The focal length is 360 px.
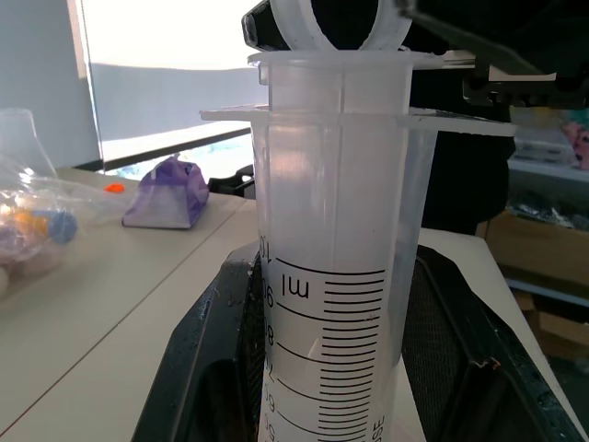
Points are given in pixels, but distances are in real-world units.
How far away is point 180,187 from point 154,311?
20.9 centimetres

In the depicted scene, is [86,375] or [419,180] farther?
[86,375]

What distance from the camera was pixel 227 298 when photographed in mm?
71

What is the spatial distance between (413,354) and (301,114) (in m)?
0.057

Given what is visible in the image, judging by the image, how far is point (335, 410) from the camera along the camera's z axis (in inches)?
3.33

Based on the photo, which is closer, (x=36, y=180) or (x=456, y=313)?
(x=456, y=313)

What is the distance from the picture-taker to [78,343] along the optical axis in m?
0.312

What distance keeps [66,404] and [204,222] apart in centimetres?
32.0

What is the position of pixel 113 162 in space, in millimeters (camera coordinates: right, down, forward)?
(-505, -169, 1023)

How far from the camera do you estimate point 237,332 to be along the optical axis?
2.48 inches

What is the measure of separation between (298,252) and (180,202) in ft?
1.531

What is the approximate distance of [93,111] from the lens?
0.952 meters

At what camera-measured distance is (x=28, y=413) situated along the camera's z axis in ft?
0.822

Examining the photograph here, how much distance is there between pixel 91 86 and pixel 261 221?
1048mm

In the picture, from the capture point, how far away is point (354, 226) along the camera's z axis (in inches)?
2.72

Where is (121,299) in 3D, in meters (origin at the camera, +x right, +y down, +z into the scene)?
(-0.174, 0.079, 0.369)

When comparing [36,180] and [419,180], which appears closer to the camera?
[419,180]

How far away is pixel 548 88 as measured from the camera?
0.334 ft

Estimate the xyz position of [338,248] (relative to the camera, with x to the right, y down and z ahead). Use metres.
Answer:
(0.009, 0.005, 0.071)

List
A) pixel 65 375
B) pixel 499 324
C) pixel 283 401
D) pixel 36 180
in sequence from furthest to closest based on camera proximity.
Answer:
pixel 36 180
pixel 65 375
pixel 283 401
pixel 499 324

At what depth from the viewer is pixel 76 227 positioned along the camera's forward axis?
0.408 metres

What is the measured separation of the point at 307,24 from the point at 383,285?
53 mm

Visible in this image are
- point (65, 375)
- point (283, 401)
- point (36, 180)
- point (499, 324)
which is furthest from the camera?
point (36, 180)
